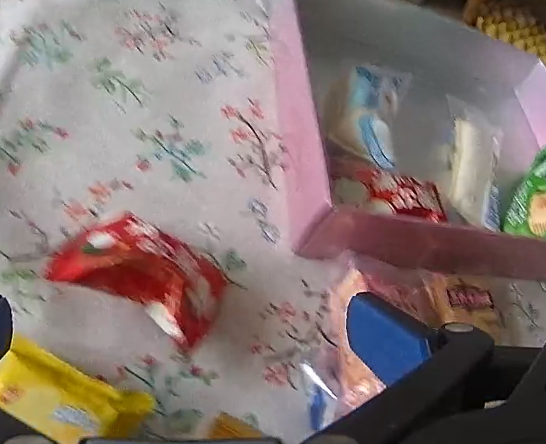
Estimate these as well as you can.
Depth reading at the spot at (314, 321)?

243 millimeters.

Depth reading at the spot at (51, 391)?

169 millimeters.

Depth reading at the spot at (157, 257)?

196 millimeters.

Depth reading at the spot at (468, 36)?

381 millimeters.

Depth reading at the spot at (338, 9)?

353 millimeters.

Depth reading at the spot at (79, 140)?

253 millimeters.

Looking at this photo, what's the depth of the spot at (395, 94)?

321 millimeters.

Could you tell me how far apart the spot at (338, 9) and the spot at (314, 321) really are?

229 millimeters.

